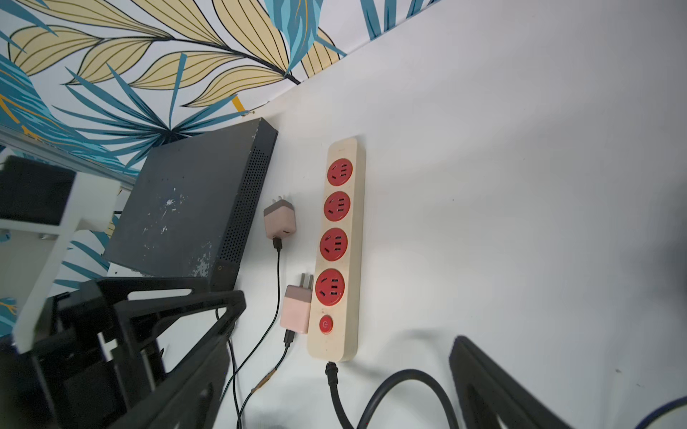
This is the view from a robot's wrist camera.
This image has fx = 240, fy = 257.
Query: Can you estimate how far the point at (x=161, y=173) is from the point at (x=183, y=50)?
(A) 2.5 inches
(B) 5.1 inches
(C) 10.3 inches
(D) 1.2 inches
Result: C
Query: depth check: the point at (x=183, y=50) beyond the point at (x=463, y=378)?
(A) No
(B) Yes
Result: B
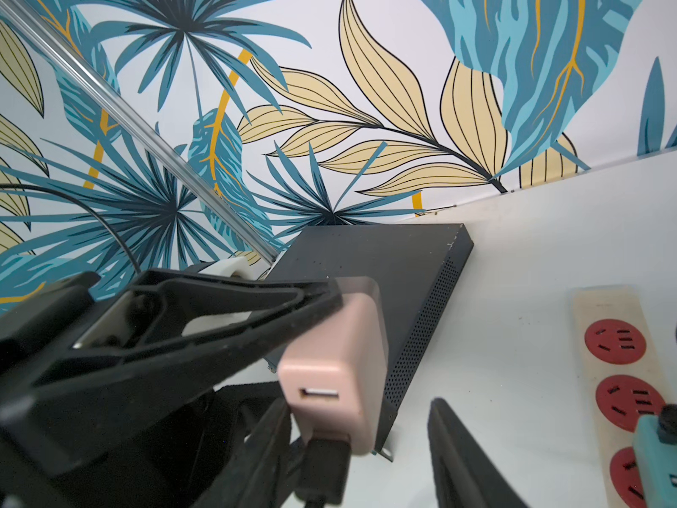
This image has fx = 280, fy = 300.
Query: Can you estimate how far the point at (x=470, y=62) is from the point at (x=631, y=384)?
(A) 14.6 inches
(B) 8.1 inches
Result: A
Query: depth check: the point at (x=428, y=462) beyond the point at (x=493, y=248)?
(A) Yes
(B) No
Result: B
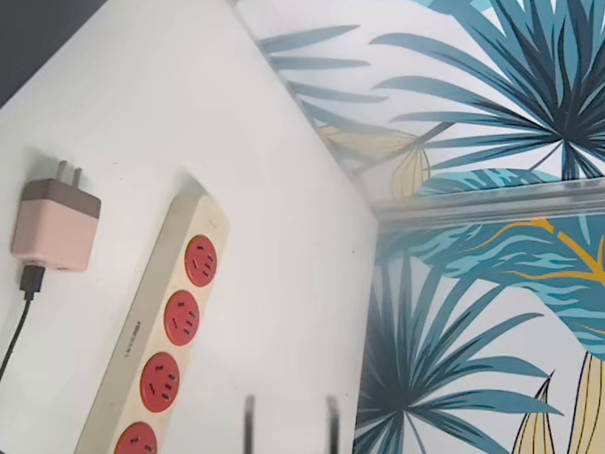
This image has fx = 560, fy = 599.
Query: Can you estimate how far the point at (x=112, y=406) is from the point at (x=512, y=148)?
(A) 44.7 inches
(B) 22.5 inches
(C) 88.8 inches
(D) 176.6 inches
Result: B
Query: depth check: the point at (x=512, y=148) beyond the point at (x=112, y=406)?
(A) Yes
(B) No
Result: A
